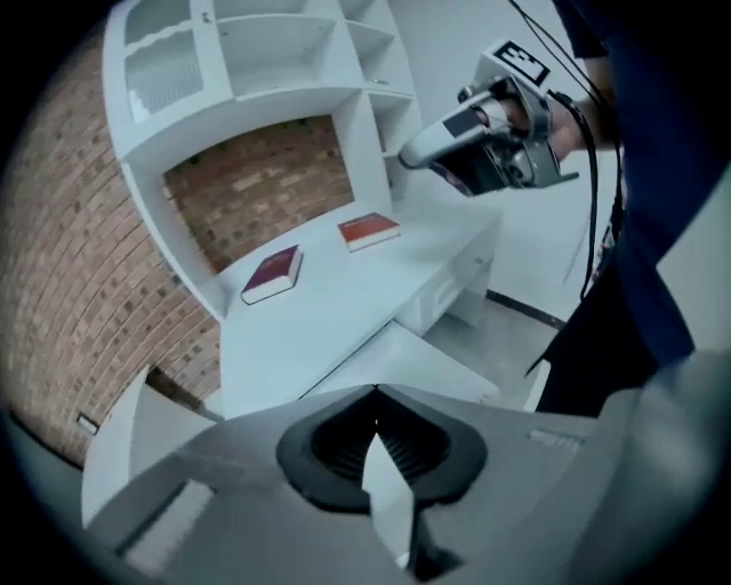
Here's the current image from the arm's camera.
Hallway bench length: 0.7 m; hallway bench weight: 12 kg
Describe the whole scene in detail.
A white desk with shelves and cabinets above it stands against a brick-patterned wall, and two books with reddish covers lie on top. On the right, a person in dark clothing holds a gripper device with a black-and-white marker on it. Part of another gripper fills the bottom of the fisheye view.
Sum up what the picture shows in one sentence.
A fisheye view shows two books on a white desk with shelving while someone at the right holds a gripper device.
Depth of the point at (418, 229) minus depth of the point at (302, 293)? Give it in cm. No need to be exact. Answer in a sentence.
Along the viewing axis, the point at (418, 229) lies beyond the point at (302, 293) by 13 cm.
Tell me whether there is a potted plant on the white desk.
No, there isn't.
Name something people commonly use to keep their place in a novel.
A bookmark.
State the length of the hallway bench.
The hallway bench is 0.7 m long.
